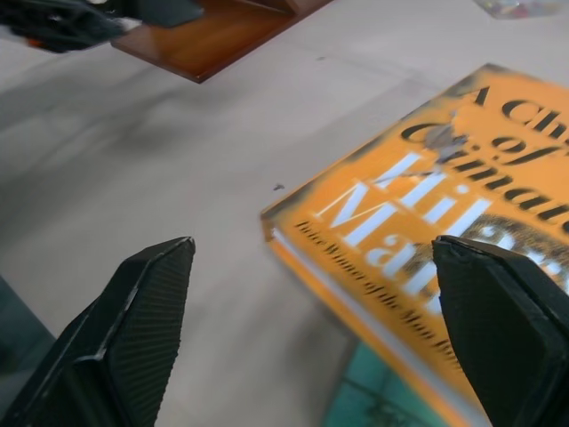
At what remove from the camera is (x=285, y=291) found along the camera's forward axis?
0.726ft

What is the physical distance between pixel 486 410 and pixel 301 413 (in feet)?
0.408

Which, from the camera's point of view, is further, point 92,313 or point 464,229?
point 464,229

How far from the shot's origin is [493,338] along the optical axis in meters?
0.071

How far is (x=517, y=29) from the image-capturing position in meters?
0.432

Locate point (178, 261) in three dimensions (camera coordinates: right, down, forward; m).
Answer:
(-0.027, 0.013, 0.093)

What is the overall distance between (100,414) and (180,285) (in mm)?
37

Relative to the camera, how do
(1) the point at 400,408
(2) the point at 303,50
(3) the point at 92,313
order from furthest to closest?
(2) the point at 303,50 > (1) the point at 400,408 > (3) the point at 92,313

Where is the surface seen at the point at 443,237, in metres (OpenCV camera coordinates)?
(0.045, 0.007, 0.095)

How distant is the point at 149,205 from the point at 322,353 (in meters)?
0.167

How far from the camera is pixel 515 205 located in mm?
190

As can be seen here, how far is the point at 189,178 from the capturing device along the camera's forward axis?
286mm

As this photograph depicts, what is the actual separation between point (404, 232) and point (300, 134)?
0.529ft

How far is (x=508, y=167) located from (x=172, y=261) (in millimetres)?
206

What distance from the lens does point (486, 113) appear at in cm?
23.6

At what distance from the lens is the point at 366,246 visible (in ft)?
0.591

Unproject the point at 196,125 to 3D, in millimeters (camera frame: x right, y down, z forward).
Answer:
(-77, -83, 329)

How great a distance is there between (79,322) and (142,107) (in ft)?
1.089

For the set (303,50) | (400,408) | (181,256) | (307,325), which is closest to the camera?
(181,256)

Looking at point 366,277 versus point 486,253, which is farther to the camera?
point 366,277

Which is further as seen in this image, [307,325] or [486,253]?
[307,325]

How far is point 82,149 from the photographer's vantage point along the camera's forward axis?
0.316 m

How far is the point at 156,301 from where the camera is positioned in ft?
0.254
